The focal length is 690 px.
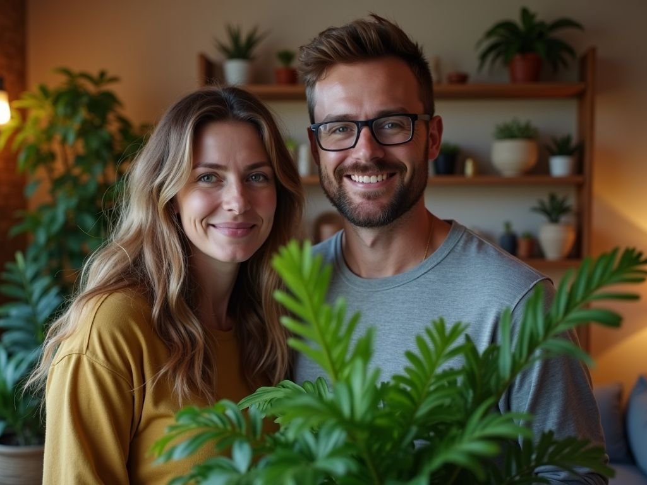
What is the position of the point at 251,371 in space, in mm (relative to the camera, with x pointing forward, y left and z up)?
(1700, 180, -321)

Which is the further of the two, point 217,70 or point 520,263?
point 217,70

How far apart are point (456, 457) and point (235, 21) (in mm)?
4091

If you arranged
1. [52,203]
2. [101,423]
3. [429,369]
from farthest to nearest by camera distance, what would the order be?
[52,203], [101,423], [429,369]

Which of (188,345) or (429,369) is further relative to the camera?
(188,345)

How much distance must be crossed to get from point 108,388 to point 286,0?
3446 millimetres

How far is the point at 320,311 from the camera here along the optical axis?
0.65 metres

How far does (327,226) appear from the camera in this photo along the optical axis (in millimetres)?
4189

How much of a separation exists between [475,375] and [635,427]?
308cm

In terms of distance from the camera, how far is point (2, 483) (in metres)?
3.10

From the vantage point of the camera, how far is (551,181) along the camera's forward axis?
13.3ft

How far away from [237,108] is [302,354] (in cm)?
64

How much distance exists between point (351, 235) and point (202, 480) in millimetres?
1106

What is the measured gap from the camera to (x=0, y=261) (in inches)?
157

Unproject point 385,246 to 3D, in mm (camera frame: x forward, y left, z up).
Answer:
(1688, -150, -10)

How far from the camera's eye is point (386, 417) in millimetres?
727

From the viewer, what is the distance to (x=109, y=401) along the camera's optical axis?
1377mm

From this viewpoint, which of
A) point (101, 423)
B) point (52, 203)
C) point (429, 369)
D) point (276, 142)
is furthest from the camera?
point (52, 203)

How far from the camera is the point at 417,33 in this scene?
428 centimetres

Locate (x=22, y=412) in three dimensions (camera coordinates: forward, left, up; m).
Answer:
(3.05, 1.36, -0.77)

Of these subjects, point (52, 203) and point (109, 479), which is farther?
point (52, 203)

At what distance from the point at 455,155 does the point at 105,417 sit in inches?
126

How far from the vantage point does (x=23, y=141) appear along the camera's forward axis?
4.11 metres
